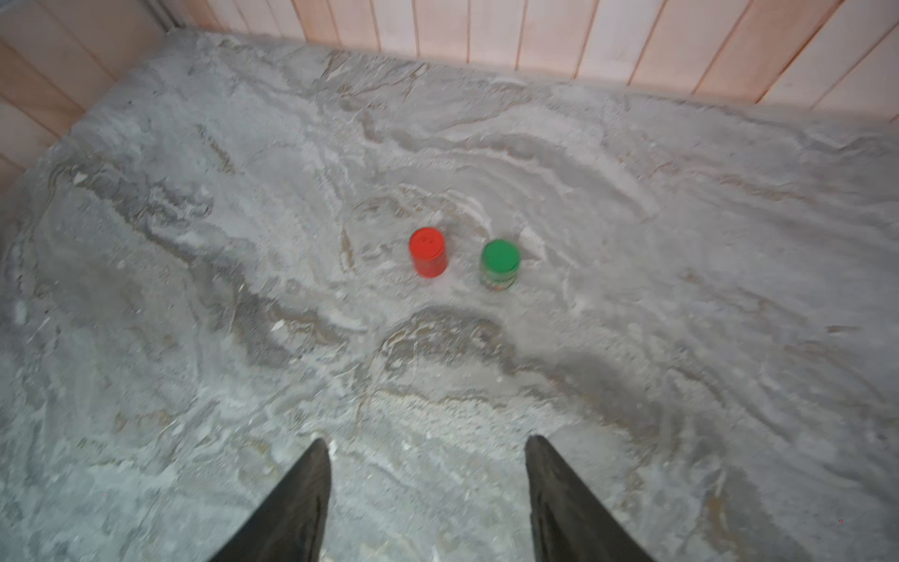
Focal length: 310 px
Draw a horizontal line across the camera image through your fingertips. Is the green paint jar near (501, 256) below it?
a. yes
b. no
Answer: b.
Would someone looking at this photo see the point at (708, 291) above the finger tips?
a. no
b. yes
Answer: b.
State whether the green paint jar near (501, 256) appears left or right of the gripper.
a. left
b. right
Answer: b.
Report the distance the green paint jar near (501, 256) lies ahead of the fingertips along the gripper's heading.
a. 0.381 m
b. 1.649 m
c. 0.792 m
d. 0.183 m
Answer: d.
